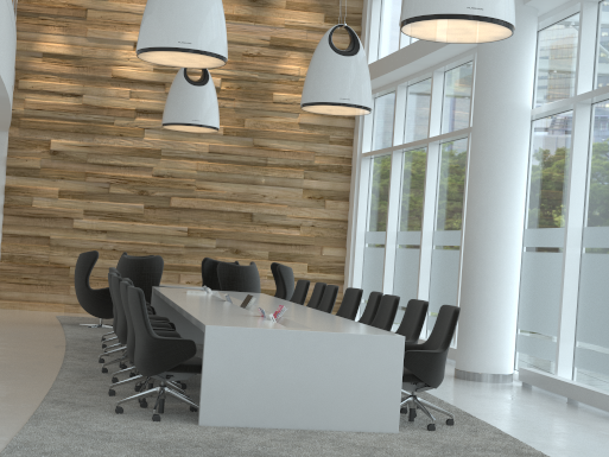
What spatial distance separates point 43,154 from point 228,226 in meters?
3.49

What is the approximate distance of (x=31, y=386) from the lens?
9018mm

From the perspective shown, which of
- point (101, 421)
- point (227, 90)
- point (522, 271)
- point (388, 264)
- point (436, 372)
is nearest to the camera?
point (101, 421)

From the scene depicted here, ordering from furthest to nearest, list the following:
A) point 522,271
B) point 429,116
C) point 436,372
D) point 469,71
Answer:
point 429,116 → point 469,71 → point 522,271 → point 436,372

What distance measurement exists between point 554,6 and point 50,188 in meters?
9.86

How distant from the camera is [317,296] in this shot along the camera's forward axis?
13050mm

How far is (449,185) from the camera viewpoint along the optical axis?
51.0 ft

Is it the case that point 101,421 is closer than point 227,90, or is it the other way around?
point 101,421

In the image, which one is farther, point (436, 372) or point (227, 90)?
point (227, 90)

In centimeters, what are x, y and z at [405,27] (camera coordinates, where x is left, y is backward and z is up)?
(-77, -815, 154)

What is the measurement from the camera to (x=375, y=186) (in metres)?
18.7

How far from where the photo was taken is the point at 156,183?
18688 mm

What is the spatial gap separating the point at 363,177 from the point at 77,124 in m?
5.17

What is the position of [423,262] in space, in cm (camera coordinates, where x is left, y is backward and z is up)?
(-179, -1599, -52)

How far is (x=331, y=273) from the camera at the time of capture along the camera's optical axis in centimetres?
1924

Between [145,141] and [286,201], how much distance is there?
275cm

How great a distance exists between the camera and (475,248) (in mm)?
12053

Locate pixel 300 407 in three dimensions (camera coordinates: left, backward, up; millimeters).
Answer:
(27, -7700, -1318)

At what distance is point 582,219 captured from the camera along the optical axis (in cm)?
1137

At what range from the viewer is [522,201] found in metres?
12.1

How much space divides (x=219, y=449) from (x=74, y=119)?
12.8 m

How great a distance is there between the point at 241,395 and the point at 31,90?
12164 millimetres

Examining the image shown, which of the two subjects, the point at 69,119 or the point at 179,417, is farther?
the point at 69,119
